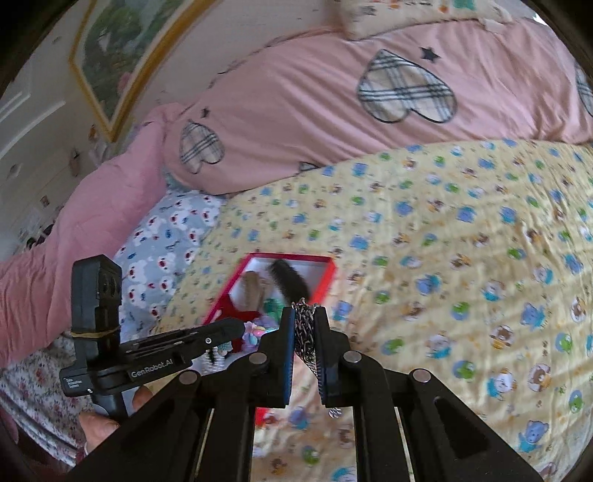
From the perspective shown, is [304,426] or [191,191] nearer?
[304,426]

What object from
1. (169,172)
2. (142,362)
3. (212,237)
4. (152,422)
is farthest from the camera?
(169,172)

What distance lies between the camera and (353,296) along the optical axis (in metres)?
0.339

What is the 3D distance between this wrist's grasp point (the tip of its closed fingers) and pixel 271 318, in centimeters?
20.4

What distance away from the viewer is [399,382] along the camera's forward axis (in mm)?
68

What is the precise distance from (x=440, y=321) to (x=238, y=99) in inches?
24.97

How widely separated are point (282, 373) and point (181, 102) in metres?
1.100

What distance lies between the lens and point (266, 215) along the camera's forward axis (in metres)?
0.577

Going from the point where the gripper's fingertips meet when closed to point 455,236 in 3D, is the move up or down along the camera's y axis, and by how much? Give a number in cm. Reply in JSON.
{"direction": "up", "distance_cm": 6.2}

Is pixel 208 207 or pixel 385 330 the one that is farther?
pixel 208 207

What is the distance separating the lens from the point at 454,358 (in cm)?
18.4

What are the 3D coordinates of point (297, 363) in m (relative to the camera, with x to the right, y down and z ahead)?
(-0.006, 0.159, 0.306)

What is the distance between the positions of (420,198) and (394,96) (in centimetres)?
22.9

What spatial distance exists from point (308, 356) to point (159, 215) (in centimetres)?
75.1

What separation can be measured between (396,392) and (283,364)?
4.3 cm

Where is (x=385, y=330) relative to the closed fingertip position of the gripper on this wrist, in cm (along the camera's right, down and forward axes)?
(10.6, 6.1, 13.5)

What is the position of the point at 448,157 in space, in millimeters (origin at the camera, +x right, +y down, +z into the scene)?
(295, -192, 357)

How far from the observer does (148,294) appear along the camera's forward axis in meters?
0.544

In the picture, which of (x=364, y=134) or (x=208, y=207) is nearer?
(x=364, y=134)

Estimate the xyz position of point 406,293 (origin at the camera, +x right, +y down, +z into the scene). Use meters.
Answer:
(0.145, 0.055, 0.287)

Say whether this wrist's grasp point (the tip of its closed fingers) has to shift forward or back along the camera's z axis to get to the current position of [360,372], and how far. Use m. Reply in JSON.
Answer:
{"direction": "back", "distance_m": 0.058}

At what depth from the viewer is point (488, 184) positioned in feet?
0.937

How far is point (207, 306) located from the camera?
1.606 ft

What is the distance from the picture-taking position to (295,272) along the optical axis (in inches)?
16.46

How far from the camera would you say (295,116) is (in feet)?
1.519

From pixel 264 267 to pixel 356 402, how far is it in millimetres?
418

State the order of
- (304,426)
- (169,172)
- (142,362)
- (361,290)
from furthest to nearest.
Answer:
(169,172)
(361,290)
(304,426)
(142,362)
